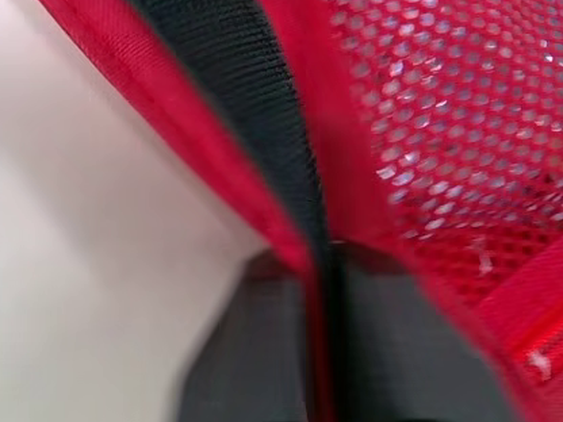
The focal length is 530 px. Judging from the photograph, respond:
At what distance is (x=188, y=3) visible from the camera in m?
0.090

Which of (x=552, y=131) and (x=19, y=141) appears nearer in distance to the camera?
(x=19, y=141)

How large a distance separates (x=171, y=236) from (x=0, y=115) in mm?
36

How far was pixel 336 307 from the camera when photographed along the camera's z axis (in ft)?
0.248

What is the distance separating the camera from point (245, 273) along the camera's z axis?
0.242 feet

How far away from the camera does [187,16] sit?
90 mm

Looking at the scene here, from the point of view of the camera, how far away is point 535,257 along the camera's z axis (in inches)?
4.37

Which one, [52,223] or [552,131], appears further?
[552,131]

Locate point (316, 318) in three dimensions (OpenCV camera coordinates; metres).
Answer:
(0.005, 0.016, 0.077)

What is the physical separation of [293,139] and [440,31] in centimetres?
5.2

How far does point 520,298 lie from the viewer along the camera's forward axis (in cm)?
10.6

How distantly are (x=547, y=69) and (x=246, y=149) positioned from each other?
8.7 cm

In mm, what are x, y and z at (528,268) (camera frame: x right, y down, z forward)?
(50, 12, 109)

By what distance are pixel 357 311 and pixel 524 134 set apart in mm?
75

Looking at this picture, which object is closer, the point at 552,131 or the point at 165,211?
the point at 165,211

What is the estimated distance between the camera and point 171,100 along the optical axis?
3.36 inches

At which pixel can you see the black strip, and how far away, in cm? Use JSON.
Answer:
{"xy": [202, 60], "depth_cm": 8.8}

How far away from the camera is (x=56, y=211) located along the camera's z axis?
9.0 centimetres
